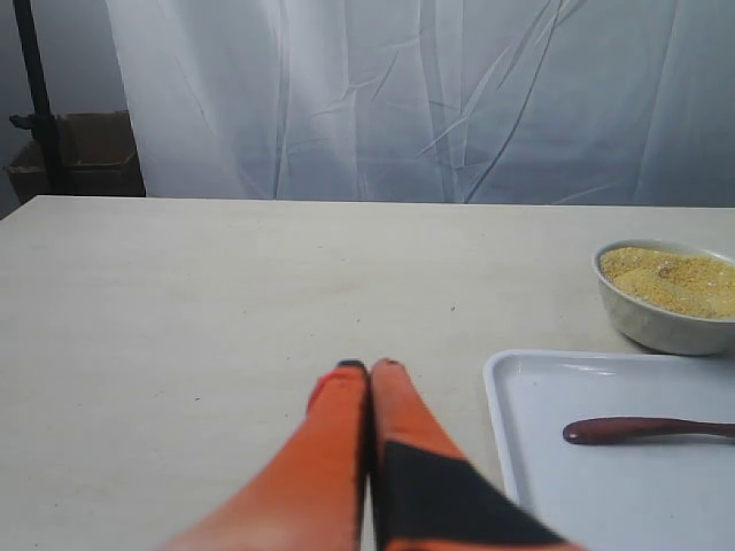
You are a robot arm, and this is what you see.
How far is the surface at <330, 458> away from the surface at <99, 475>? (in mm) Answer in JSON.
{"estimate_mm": 340}
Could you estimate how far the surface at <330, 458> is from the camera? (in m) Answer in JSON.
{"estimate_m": 0.079}
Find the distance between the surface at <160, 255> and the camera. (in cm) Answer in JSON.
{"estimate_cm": 60.5}
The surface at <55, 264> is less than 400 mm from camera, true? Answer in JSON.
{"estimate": false}
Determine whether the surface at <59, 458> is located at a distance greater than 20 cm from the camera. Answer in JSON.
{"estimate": true}
